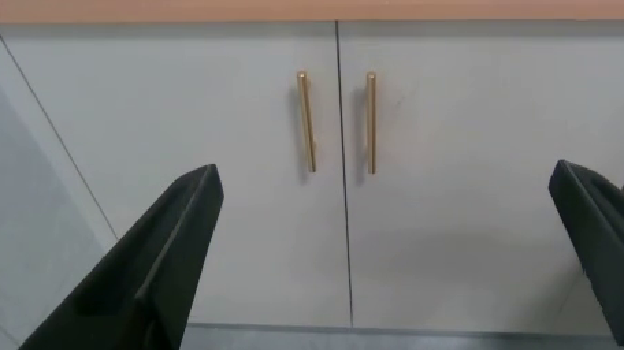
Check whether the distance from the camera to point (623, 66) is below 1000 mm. yep
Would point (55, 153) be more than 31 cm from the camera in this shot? yep
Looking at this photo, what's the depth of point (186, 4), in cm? 51.8 cm
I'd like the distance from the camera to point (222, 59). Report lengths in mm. 558 mm
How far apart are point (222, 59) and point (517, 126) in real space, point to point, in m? 0.390 m
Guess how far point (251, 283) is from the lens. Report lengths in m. 0.856 m
